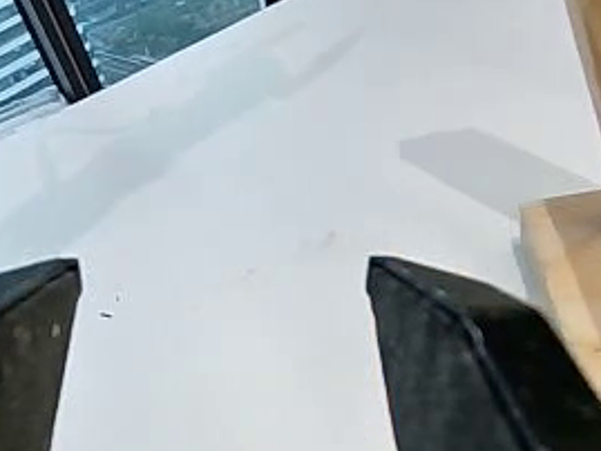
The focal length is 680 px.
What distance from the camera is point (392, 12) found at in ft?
1.692

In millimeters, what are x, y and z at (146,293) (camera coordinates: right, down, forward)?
(-76, 34, 326)

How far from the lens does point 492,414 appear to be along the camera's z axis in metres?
0.064

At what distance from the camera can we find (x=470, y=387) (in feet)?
0.225

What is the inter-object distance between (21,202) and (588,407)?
416 millimetres

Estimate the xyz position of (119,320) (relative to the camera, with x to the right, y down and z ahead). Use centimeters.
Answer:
(-8.6, 4.5, 31.5)

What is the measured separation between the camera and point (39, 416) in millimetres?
80

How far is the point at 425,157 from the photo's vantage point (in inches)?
14.28

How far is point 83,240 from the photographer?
376 mm

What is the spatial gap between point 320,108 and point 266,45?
0.125 meters

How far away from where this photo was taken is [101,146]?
1.512 feet

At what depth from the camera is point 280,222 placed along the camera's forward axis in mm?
347

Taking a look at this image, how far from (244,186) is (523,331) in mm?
315

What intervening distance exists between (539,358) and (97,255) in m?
0.322

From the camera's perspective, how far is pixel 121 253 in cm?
35.6

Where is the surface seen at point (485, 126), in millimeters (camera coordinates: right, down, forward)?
(96, -52, 372)
